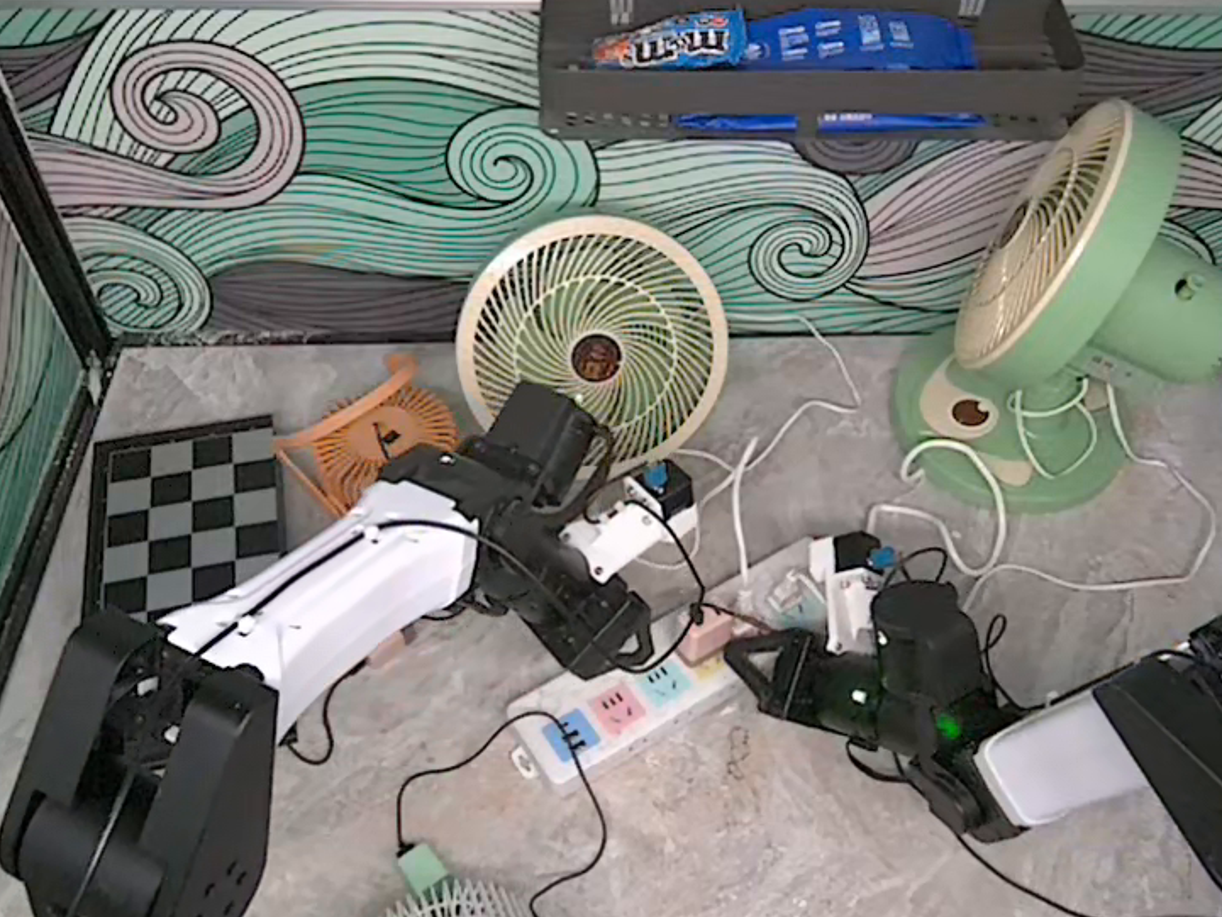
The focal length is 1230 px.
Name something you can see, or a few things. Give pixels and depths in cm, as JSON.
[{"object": "green pedestal desk fan", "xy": [1088, 280], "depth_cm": 87.8}, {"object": "round green cream fan", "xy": [626, 322], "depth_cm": 103.4}, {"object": "blue candy packet", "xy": [780, 41], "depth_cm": 94.2}]
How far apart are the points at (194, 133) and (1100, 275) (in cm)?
77.0
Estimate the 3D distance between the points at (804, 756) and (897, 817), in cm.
8.1
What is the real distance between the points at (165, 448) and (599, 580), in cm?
48.8
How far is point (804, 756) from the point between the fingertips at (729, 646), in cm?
10.0
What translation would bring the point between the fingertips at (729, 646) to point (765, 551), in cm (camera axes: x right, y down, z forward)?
3.6, -6.8, 7.1
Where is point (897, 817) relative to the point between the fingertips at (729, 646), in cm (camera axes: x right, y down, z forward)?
11.9, 11.7, -5.6
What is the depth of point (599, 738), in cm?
92.7
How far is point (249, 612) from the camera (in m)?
0.54
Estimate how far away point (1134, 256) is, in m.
0.87
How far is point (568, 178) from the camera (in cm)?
114.0
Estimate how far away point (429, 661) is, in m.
1.00
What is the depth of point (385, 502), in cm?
64.3
